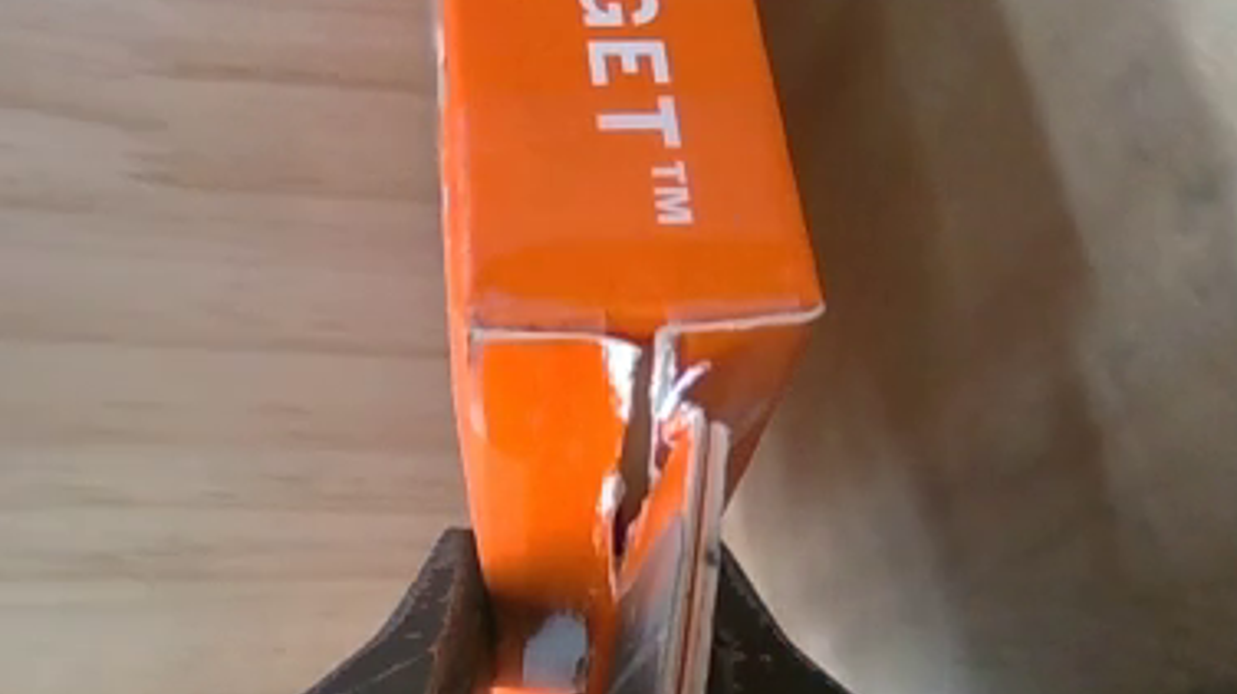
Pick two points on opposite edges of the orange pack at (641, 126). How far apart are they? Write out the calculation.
Real span: about 2.5 cm
Opposite edges: (442, 139), (777, 118)
Apparent span = sqrt((777 - 442)^2 + (139 - 118)^2) = 336 px
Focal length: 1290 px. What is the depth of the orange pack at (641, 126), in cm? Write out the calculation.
Distance from the camera = focal length * real span / apparent span = 1290 * 2.5 / 336 = 9.6 cm
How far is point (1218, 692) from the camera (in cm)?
9.8
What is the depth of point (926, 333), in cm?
14.0
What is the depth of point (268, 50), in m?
0.22
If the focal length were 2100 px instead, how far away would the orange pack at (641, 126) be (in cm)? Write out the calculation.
Distance from the camera = focal length * real span / apparent span = 2100 * 2.5 / 336 = 15.6 cm
